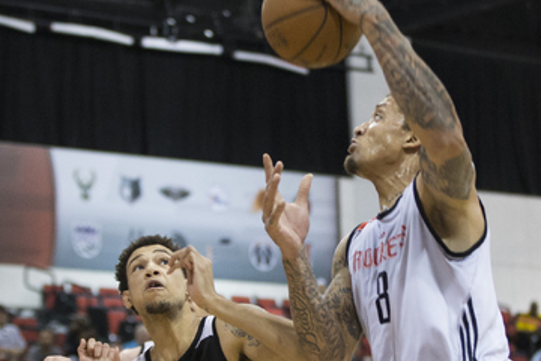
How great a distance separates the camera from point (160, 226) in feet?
67.0

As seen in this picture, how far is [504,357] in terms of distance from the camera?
3.46m

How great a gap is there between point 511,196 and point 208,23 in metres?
8.51

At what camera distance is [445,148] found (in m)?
3.28

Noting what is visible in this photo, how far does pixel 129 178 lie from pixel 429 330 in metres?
17.2

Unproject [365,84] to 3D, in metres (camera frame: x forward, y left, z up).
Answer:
(23.24, -1.83, 1.84)

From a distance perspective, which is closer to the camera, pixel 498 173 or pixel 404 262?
pixel 404 262

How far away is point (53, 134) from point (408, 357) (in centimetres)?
1689

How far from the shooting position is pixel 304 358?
12.7 feet

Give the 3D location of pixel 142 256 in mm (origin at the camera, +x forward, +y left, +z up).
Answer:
(4661, 502, -297)

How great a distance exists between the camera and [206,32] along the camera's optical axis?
20.0 m

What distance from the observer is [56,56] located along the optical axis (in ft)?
66.0

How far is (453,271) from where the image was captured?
11.4ft

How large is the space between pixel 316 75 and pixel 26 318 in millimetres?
8178

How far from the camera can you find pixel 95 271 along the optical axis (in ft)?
64.8

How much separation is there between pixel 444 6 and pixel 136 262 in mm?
16754

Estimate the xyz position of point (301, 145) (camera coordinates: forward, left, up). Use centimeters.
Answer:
(2255, -58, 66)

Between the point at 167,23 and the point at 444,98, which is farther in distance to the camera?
the point at 167,23

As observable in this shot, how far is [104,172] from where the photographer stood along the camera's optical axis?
20.1 meters

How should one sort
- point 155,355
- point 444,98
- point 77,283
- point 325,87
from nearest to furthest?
1. point 444,98
2. point 155,355
3. point 77,283
4. point 325,87

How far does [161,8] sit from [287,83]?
10.7 feet

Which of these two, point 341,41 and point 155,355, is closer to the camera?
point 341,41

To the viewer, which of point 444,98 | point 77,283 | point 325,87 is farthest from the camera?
point 325,87
